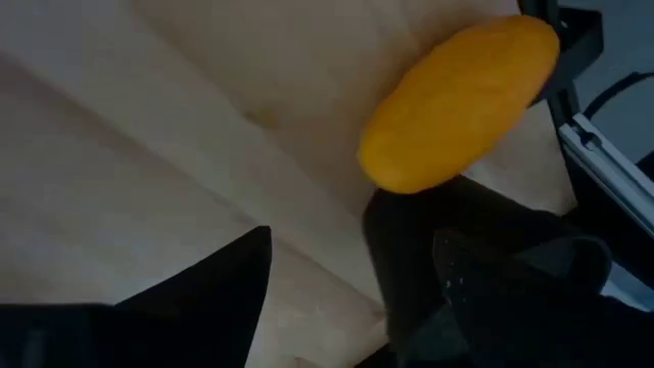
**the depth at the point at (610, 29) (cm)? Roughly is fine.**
21 centimetres

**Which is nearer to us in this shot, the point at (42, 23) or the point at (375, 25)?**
the point at (42, 23)

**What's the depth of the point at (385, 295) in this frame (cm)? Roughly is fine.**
19 centimetres

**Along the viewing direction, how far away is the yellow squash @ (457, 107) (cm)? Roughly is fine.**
15 centimetres

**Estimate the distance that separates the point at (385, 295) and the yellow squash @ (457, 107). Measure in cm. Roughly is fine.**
11 centimetres

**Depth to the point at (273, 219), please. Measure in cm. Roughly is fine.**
21 centimetres

